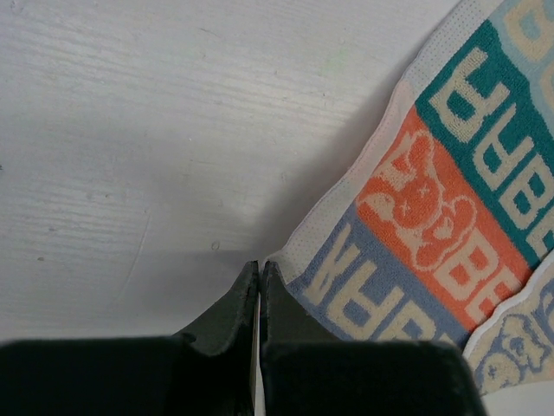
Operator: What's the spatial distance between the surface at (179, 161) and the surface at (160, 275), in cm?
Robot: roughly 5.4 centimetres
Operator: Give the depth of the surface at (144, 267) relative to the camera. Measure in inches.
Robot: roughly 6.1 inches
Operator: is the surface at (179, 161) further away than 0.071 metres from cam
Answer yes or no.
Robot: yes
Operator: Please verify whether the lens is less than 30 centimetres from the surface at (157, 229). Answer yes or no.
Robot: yes
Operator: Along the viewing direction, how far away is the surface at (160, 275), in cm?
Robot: roughly 15.8 centimetres
